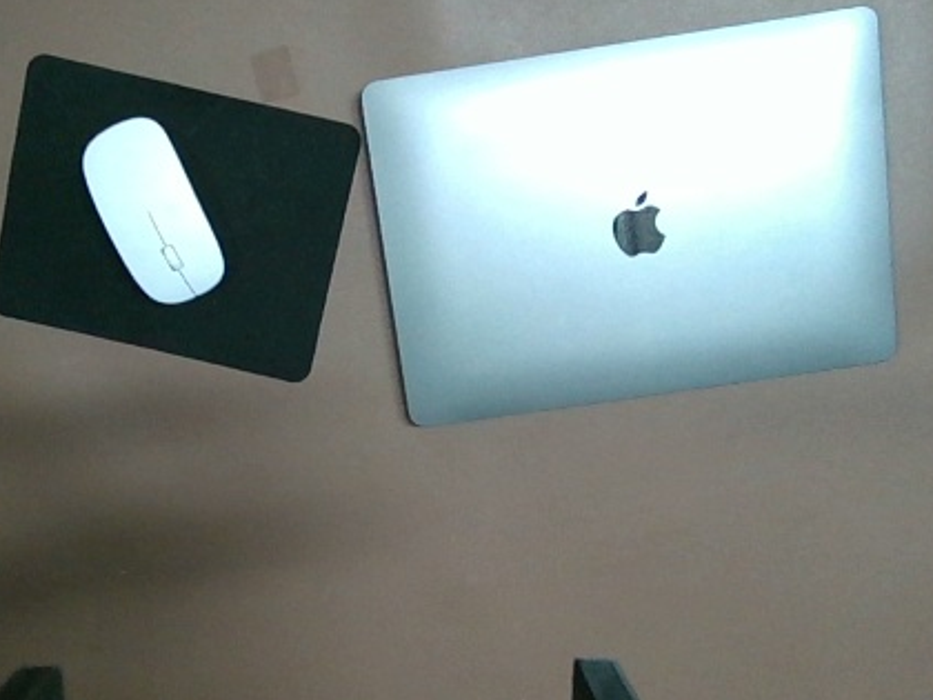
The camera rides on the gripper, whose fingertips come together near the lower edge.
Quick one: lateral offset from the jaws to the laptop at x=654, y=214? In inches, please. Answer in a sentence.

The left/right displacement of the laptop at x=654, y=214 relative to the tool tip is 6.9 inches right.

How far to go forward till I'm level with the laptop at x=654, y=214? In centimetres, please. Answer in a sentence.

The forward offset of the laptop at x=654, y=214 from the gripper's fingertips along the gripper's pointing direction is 36.1 centimetres.

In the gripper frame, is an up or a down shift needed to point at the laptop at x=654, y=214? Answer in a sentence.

In the gripper's own frame, the vertical direction toward the laptop at x=654, y=214 is up.

